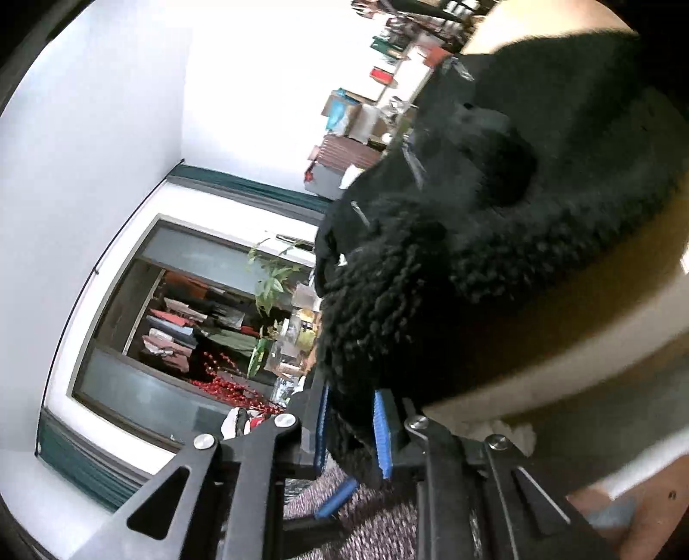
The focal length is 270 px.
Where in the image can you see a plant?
(271, 284)

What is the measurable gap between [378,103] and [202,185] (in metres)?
2.318

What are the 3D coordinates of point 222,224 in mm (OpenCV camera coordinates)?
(-1429, -868, 2771)

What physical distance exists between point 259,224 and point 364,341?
10.379 ft

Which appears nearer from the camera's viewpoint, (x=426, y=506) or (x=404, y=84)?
(x=426, y=506)

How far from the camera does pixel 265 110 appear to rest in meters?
2.197

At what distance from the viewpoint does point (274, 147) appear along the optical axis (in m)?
2.559

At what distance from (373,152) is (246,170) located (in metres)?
1.595

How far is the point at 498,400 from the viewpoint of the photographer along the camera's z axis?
125 millimetres

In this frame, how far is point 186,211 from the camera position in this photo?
2642 mm

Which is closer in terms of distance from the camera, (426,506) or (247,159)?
(426,506)

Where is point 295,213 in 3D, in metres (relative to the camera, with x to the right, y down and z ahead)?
(-0.602, -1.022, 3.047)

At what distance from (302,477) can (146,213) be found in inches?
137.16

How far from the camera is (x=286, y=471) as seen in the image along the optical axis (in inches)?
2.54

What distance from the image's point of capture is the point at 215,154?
8.681 feet

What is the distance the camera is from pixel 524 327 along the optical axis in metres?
0.122

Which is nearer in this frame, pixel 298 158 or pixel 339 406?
pixel 339 406

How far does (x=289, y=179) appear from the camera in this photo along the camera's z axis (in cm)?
287.9
